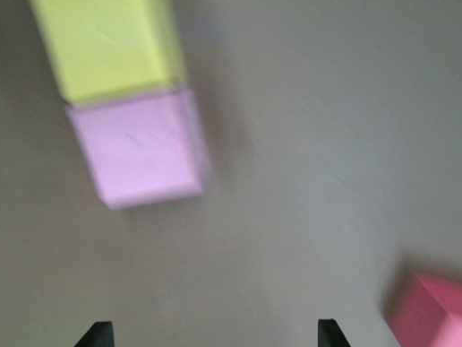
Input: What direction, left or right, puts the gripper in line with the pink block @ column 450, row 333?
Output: That's right.
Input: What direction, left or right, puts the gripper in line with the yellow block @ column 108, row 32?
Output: That's left.
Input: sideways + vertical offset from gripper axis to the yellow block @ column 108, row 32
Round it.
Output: It's 0.06 metres left and 0.14 metres up in the gripper's frame.
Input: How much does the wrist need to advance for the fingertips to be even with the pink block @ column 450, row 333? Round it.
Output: Around 0.08 metres forward.
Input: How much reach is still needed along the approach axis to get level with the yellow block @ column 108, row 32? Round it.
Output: 0.04 metres in the pointing direction.
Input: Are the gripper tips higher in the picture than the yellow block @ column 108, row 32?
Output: No.
